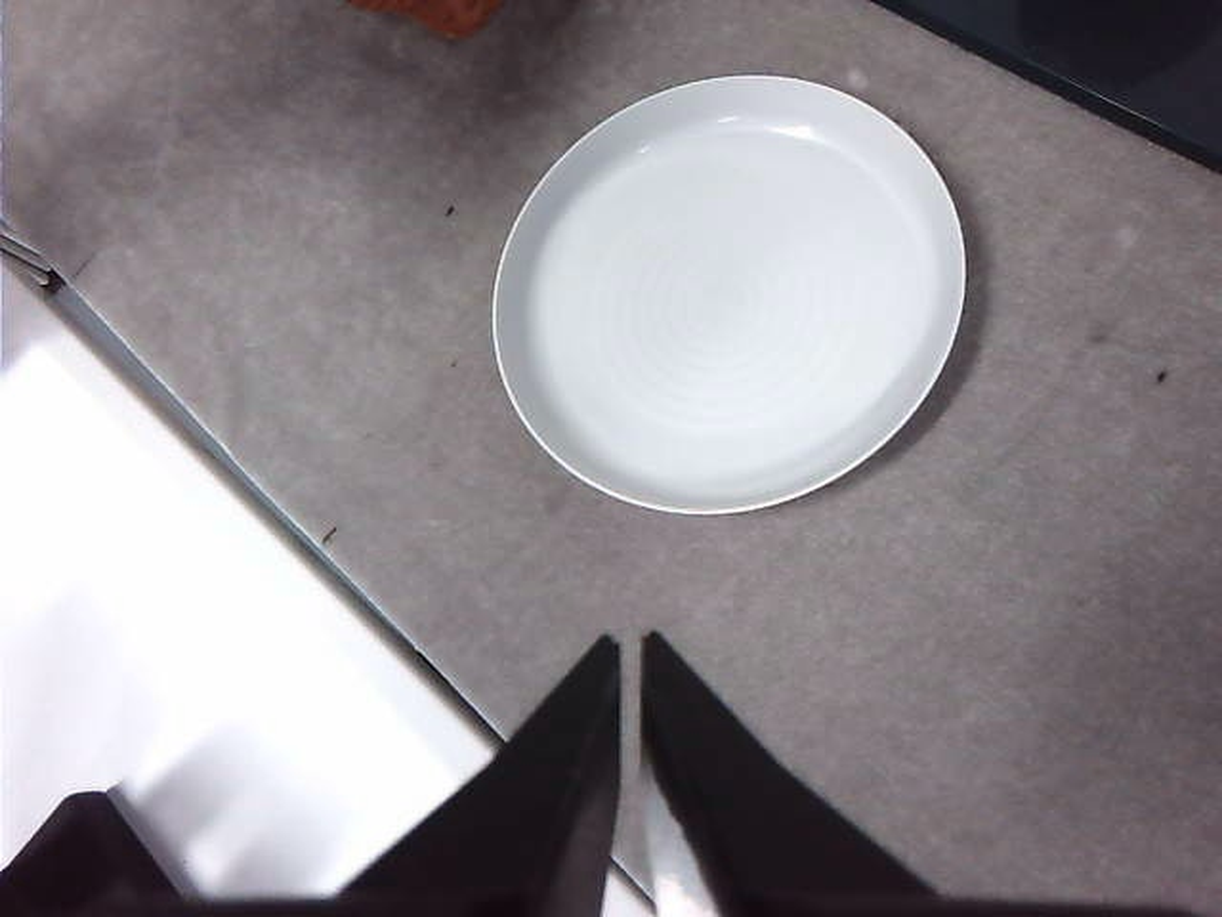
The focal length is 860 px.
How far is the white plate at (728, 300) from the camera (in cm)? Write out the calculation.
Physical size ≈ 18.6 cm
Edges: (559, 462), (896, 126)
Apparent size = √((896 - 559)² + (462 - 126)²) = 476 px
Distance = focal length · physical size / apparent size = 860 · 18.6 / 476 = 33.6 cm
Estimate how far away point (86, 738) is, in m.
0.383
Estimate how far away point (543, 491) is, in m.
0.355
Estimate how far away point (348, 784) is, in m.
0.345
